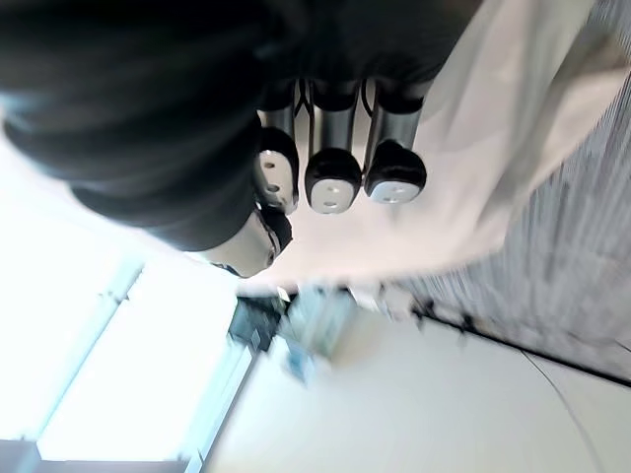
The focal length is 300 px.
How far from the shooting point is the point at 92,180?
53 mm

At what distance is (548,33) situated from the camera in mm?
155

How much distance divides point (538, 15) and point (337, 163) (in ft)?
0.490

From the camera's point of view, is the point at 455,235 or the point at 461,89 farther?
the point at 455,235

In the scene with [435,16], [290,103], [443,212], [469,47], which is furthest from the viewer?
[443,212]

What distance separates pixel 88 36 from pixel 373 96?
12.6 cm

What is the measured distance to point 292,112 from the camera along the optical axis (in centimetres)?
10.4

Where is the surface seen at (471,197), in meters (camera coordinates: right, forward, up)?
(0.128, 0.232, 0.039)

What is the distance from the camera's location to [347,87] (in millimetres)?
94

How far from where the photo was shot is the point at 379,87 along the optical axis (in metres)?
0.092

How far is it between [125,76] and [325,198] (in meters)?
0.075

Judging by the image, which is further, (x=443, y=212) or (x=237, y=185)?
(x=443, y=212)

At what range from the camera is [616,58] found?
0.172 metres

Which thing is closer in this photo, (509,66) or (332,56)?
(332,56)

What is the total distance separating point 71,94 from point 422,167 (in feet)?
0.302

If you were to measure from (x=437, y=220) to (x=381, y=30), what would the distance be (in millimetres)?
214

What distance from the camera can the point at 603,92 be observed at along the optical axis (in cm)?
18.1

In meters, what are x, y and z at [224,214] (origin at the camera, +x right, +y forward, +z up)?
(-0.020, 0.072, 0.008)

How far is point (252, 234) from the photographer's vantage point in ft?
0.295

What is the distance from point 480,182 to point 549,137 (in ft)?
0.167

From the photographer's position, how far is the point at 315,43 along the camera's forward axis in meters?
0.062

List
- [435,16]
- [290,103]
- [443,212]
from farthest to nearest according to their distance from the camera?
[443,212] > [290,103] > [435,16]

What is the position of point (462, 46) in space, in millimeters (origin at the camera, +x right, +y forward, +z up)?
(84, 161, 110)
